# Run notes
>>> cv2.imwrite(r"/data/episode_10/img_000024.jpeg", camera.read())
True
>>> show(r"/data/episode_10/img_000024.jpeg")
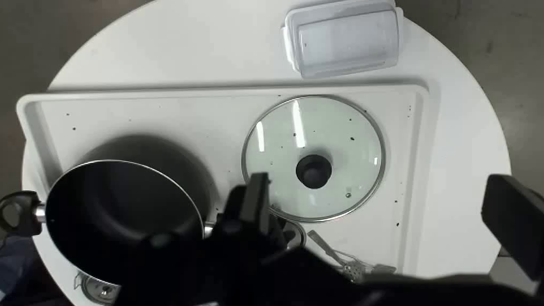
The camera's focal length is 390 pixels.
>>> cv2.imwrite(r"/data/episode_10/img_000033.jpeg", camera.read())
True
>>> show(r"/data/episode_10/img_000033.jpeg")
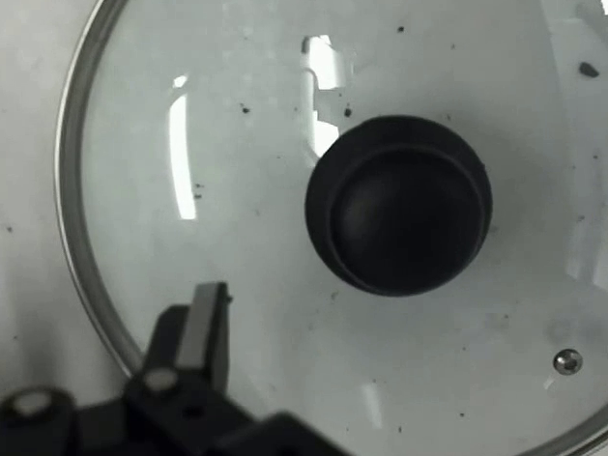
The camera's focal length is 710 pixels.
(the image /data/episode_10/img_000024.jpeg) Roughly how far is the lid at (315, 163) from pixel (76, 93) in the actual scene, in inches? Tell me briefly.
roughly 15.3 in

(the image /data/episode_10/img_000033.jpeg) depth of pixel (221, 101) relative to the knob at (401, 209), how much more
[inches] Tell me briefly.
About 2.0 in further away.

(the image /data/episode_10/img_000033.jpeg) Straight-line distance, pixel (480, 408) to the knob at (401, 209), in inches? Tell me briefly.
The distance is about 4.4 in.

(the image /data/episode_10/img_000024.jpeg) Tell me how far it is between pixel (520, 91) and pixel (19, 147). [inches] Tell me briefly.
Best guess: 72.9 in.

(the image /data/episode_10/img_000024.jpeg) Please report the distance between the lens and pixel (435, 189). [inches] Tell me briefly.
Around 27.2 in.

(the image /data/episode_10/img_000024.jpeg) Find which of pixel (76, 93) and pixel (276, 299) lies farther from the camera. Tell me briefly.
Pixel (76, 93) is the farther one.

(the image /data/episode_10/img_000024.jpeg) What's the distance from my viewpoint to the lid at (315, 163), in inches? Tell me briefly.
It's about 25.0 in away.

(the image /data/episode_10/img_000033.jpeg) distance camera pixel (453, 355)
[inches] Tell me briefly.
Close to 10.9 in.

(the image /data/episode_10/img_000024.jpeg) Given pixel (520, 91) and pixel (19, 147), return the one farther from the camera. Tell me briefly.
Pixel (19, 147) is further.

